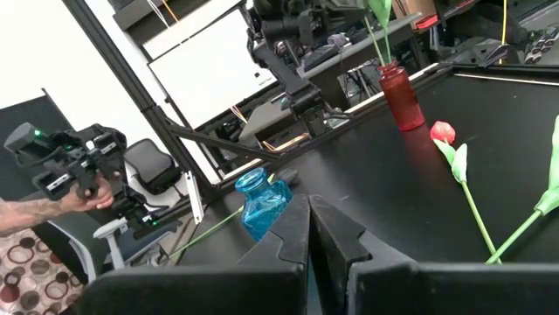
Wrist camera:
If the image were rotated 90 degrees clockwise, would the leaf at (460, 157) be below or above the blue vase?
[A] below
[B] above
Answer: [A] below
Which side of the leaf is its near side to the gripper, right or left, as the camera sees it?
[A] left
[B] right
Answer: [A] left
